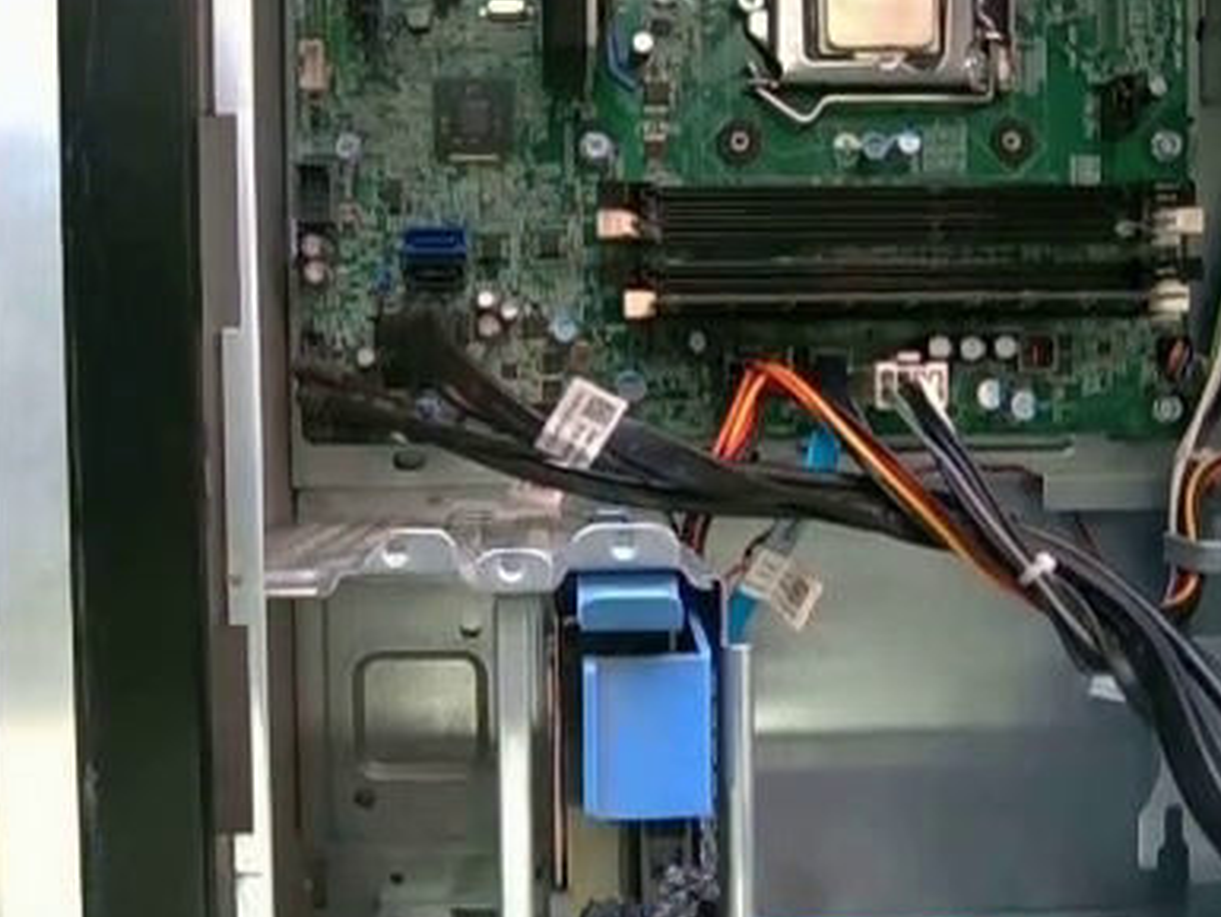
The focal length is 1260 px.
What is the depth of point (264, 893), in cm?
19.0
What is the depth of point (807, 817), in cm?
36.4
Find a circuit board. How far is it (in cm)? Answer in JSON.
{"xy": [474, 176], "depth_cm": 33.7}
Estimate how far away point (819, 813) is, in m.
0.364
